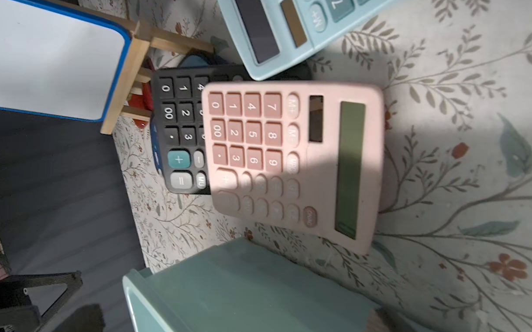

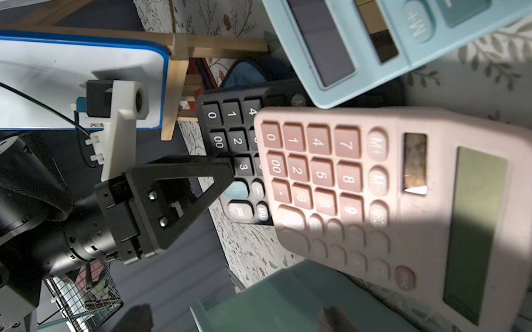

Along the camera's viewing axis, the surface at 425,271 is 7in out.
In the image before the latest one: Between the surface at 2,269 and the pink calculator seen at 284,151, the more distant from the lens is the surface at 2,269.
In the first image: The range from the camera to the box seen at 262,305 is 10in.
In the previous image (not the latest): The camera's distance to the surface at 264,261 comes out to 13in.
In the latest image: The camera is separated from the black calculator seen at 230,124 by 9in.
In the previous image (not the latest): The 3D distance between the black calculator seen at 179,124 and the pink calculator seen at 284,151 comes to 4in.
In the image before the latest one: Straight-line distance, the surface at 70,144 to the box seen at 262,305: 23in.
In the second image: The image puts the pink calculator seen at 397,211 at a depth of 7in.
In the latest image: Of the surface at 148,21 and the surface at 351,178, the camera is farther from the surface at 148,21.
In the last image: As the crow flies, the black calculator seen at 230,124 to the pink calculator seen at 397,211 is 5in.
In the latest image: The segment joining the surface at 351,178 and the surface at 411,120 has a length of 2in.
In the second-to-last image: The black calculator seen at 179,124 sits 11in from the camera.
